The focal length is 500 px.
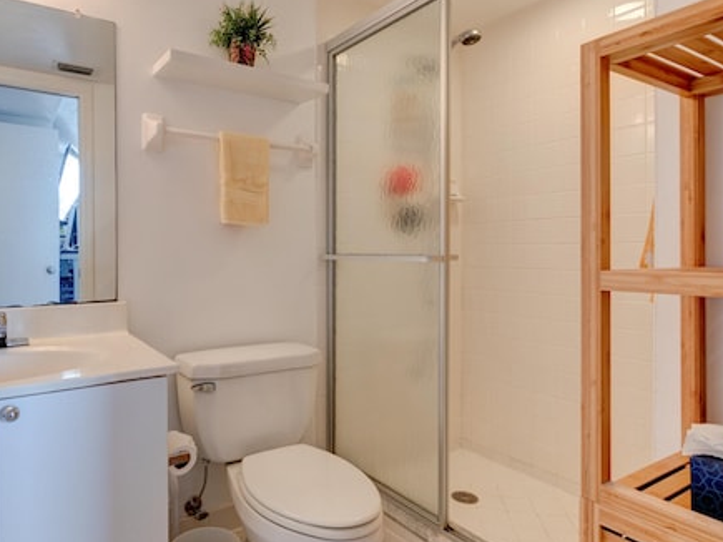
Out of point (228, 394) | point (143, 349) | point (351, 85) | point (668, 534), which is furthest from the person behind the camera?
point (351, 85)

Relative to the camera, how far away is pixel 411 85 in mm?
1825

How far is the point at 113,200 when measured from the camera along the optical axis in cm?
154

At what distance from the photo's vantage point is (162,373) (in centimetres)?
114

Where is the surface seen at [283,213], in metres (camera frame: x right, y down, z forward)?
(-0.32, -0.23, 1.96)

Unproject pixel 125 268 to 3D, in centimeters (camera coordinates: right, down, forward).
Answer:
(-79, -1, 158)

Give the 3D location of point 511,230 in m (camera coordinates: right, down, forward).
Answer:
(0.69, -0.20, 2.46)

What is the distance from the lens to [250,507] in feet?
4.39

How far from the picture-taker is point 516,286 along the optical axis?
8.07 ft

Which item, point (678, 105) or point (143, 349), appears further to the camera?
point (143, 349)

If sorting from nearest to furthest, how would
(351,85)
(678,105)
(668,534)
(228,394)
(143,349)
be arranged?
(668,534) → (678,105) → (143,349) → (228,394) → (351,85)

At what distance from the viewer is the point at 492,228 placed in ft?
8.30

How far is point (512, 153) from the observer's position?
2.43 metres

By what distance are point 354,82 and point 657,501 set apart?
68.1 inches

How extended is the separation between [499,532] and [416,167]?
1.37 metres

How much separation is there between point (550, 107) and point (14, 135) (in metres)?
2.11

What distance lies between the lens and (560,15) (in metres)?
2.20

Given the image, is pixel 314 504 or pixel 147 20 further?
pixel 147 20

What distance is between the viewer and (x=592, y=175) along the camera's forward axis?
2.69ft

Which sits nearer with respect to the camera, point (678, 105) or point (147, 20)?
point (678, 105)

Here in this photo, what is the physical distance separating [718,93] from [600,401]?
61 cm

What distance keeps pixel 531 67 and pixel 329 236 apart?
1.22 meters

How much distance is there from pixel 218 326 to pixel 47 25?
3.75ft
